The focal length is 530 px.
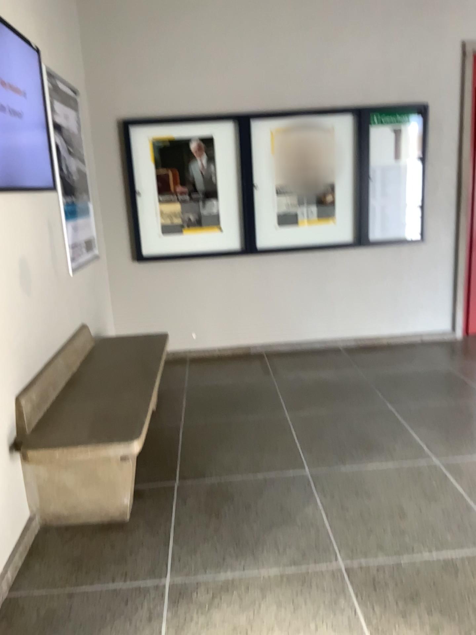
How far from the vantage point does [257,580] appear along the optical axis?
203cm

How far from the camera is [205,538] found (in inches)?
90.3

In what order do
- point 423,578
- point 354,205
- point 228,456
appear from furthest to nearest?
point 354,205 → point 228,456 → point 423,578

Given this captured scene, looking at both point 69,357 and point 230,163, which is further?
point 230,163

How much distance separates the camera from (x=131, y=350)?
3.49 meters

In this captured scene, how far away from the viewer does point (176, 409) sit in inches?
142

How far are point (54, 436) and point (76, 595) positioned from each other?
0.63m

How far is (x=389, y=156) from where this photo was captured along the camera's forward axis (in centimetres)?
443

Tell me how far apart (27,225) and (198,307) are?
2159mm

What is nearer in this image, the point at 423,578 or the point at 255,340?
the point at 423,578

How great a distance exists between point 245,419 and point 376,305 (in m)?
1.91

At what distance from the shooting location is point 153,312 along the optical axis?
15.1 feet

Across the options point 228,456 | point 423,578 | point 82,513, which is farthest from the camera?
point 228,456

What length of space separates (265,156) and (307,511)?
2.93m

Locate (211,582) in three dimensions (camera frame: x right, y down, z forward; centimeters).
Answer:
(-11, 102, 203)

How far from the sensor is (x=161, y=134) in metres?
4.28

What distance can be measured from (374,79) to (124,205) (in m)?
2.27

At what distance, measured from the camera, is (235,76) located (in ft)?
13.8

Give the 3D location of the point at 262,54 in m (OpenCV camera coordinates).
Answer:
(0.19, -2.05, 4.19)

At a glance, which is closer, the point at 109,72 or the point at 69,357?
the point at 69,357

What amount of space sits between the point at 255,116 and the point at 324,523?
319 cm

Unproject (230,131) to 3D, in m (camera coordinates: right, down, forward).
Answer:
(-0.07, -1.49, 4.30)

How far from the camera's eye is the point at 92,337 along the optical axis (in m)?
3.71
